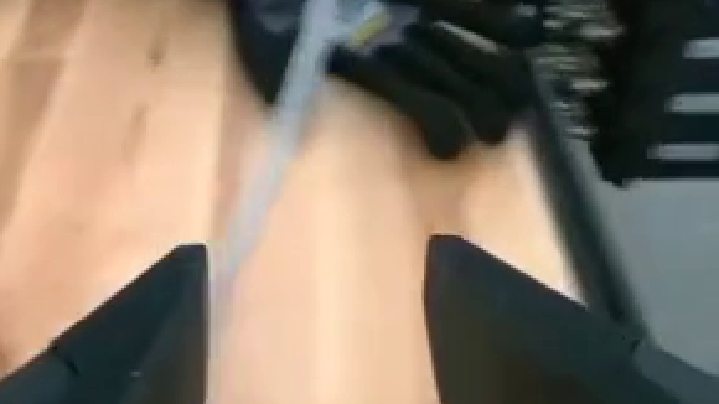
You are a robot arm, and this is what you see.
**Question:** What distance is the spot at (705,110) from the camera at?
1) 111.4 centimetres 2) 56.9 centimetres
**Answer:** 2) 56.9 centimetres

**Question:** Guess how far the spot at (358,325) is from the lens.
1) 30.0 centimetres 2) 20.4 centimetres
**Answer:** 1) 30.0 centimetres

**Question:** which one is more distant the spot at (335,95) or the spot at (226,259)
1) the spot at (335,95) 2) the spot at (226,259)
**Answer:** 1) the spot at (335,95)

**Question:** Camera distance of the spot at (105,283)?
1) 53.6 centimetres 2) 17.7 centimetres 3) 30.8 centimetres 4) 93.3 centimetres
**Answer:** 3) 30.8 centimetres

**Question:** distance camera the spot at (226,206)
1) 19.8 centimetres 2) 34.1 centimetres
**Answer:** 2) 34.1 centimetres

**Question:** How far from the camera would you say the spot at (516,199) is?
1) 34.9 centimetres 2) 7.6 centimetres 3) 16.3 centimetres 4) 3.6 centimetres
**Answer:** 1) 34.9 centimetres

